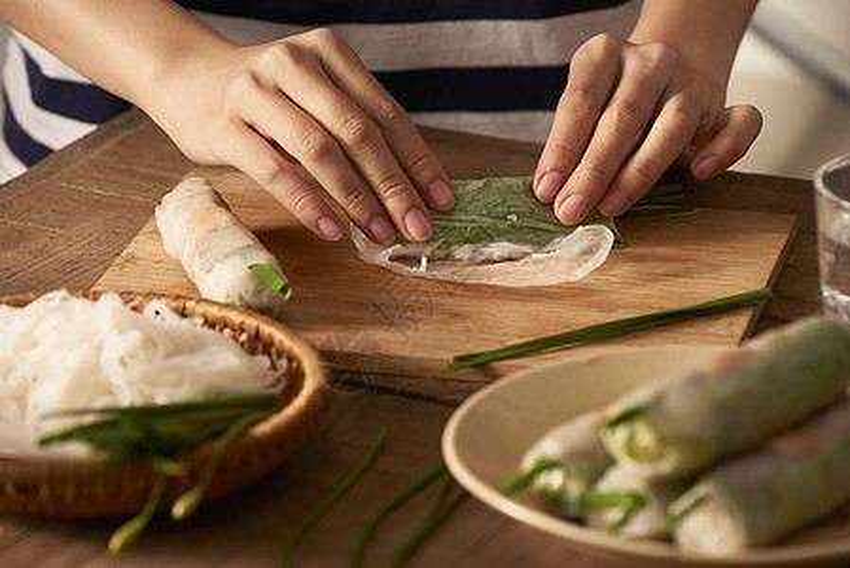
**Question:** Tell me how wide the rolled spring roll at [218, 248] is. Round it.
**Answer:** 4 cm

**Question:** Could you tell me how far apart the rice paper wrapper at [496, 241] and the wooden cutting board at [470, 311] really are? Round it.
**Answer:** 8 cm

**Question:** Estimate depth: the wooden cutting board at [470, 311]. Round it.
**Answer:** 87 cm

**Question:** So how long's the wooden cutting board at [470, 311]? Round it.
**Answer:** 35 cm

**Question:** Need depth of the rice paper wrapper at [496, 241] from the camera. Round it.
**Answer:** 94 cm

